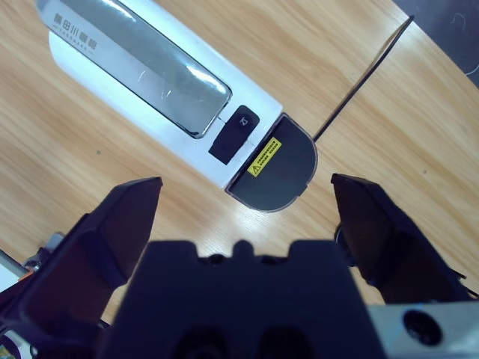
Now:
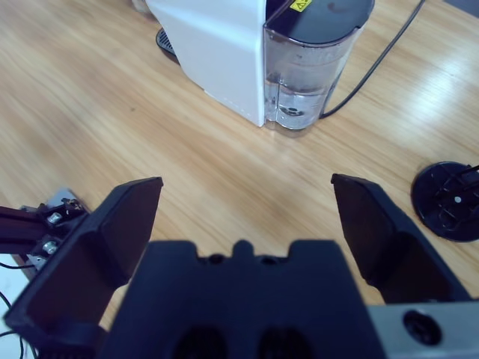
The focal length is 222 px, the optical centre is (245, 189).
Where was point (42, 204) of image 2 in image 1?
[41, 248]
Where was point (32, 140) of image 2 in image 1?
[2, 182]
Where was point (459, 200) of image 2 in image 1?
hidden
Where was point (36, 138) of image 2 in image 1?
[5, 180]
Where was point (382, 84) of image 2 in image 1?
[336, 138]
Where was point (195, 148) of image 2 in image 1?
[169, 195]
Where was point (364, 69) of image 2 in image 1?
[323, 119]
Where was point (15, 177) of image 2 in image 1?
[0, 219]
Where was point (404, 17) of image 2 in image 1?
[376, 52]
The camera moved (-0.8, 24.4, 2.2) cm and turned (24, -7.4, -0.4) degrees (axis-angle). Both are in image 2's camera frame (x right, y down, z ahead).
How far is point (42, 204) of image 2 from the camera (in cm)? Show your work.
In image 1: (41, 248)
Lens distortion: small
Corrected for the turn = (41, 248) rotated by (-24, 7.4, 0.4) degrees = (52, 351)
Parallax in y = 351 - 204 = 147 px
Pixels from centre = 351 - 189 = 162 px
Depth = (focal length * move down - pixels from centre * move ahead) / parallax = (222 * 24.4 - 162 * 2.2) / 147 = (5416.8 - 356.4) / 147 = 5060.4 / 147 = 34.4 cm
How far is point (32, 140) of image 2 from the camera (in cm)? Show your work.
In image 1: (2, 182)
Lens distortion: too large to triangulate
Depth: about 39.2 cm
